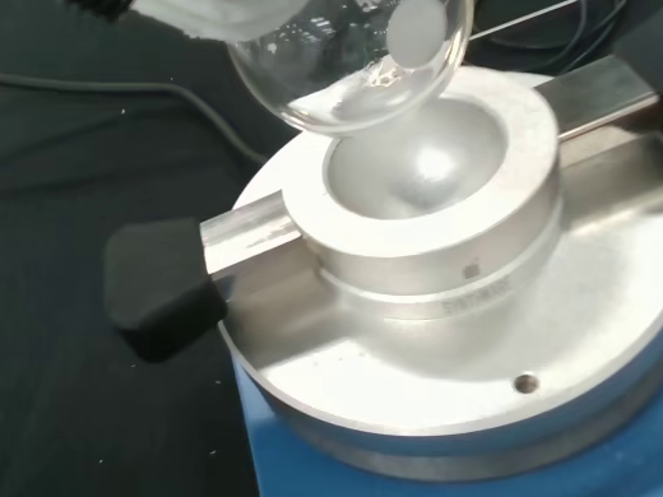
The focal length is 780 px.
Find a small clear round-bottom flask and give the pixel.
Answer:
(361,45)

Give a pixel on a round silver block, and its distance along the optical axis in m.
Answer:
(443,222), 0.202 m

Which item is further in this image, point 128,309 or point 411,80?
point 128,309

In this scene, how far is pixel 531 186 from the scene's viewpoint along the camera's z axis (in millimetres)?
201

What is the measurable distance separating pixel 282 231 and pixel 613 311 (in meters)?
0.09

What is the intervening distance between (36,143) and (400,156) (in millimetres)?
363

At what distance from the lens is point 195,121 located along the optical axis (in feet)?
1.60

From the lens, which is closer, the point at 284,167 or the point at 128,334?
the point at 128,334

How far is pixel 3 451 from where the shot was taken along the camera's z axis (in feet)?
1.15

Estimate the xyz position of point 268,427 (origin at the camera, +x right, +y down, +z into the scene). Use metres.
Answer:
(-0.020, 0.057, 0.249)

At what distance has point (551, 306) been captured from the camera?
0.21 meters

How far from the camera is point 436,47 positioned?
0.598 feet

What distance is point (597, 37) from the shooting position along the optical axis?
43.8cm

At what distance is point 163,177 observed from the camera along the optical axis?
457 millimetres

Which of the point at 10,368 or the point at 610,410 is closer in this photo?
the point at 610,410

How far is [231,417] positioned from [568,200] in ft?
0.56

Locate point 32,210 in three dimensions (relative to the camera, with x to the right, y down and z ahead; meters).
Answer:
(-0.182, -0.023, 0.470)

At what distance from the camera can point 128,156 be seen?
481 millimetres

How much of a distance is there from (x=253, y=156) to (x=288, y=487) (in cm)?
24.5
